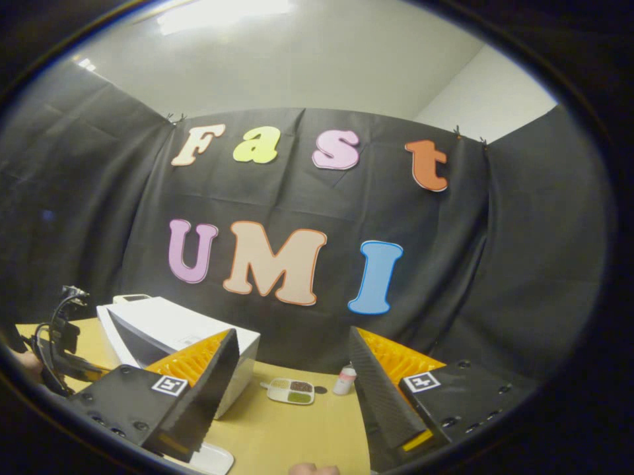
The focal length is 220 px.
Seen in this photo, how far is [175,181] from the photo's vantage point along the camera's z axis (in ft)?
2.655

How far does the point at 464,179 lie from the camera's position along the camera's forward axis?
73.8cm

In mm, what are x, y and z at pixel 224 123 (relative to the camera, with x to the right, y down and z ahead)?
(-440, -655, 841)

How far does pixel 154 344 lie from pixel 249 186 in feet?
2.306

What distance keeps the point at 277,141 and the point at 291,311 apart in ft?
2.548

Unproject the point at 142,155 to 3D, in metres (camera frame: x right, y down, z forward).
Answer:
(-0.967, -0.551, 0.810)

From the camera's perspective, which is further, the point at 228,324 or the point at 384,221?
the point at 384,221

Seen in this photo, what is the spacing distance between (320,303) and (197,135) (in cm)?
107.4

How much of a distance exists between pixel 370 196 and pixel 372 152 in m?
0.227

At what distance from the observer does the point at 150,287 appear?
0.745 meters

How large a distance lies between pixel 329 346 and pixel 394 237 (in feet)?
1.692

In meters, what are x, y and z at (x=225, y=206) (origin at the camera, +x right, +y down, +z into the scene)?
(-0.362, -0.142, 0.778)

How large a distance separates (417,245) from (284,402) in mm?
757

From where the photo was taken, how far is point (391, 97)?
1.482 metres

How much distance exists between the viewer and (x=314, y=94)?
1.595 metres

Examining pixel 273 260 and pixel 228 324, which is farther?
pixel 273 260

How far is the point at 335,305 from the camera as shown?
28.30 inches

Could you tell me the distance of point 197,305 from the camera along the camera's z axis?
2.416ft

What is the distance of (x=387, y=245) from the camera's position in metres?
0.735

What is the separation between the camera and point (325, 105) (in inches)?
69.28
